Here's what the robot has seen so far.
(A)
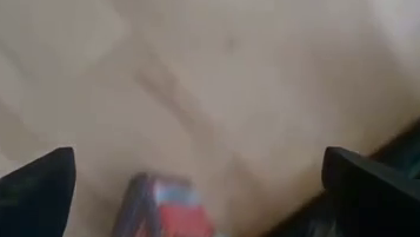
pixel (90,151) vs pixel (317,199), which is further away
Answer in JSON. {"result": "pixel (317,199)"}
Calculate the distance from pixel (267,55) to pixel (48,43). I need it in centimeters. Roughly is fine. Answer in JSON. {"result_cm": 15}
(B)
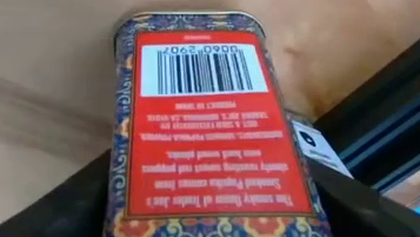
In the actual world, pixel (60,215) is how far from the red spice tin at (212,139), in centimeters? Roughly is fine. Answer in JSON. {"result_cm": 3}
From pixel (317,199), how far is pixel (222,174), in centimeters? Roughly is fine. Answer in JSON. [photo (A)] {"result_cm": 9}
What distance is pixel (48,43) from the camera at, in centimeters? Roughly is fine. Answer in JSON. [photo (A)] {"result_cm": 22}
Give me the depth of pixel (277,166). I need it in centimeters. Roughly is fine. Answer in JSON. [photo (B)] {"result_cm": 8}
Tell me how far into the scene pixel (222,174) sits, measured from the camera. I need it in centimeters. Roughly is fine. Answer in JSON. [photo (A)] {"result_cm": 30}
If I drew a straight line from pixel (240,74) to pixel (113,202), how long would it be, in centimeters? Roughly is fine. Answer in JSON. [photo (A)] {"result_cm": 13}
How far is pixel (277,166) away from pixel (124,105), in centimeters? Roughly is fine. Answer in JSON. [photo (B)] {"result_cm": 4}
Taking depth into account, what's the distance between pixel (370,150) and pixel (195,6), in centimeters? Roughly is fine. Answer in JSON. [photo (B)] {"result_cm": 12}
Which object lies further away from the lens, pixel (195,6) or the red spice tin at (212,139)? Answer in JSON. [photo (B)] {"result": "pixel (195,6)"}
